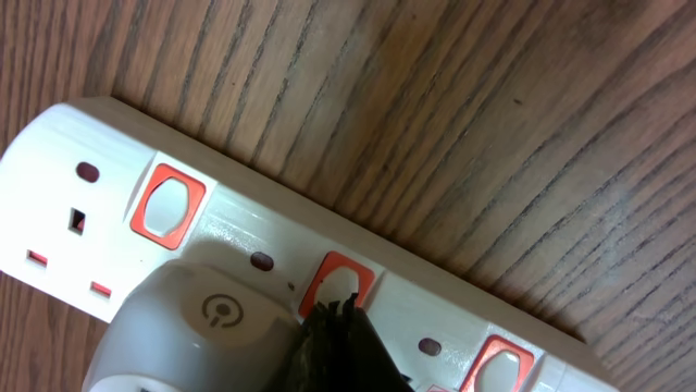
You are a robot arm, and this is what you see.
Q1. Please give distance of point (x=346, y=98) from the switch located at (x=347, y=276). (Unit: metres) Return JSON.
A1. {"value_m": 0.051}

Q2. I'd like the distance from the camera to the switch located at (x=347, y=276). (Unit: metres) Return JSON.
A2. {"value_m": 0.101}

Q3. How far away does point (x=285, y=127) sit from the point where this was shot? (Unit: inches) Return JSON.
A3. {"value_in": 4.3}

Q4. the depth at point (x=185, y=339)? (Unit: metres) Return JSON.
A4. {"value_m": 0.072}

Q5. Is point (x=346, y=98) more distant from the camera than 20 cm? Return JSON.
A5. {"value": false}

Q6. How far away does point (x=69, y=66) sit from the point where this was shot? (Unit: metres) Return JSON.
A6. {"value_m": 0.111}

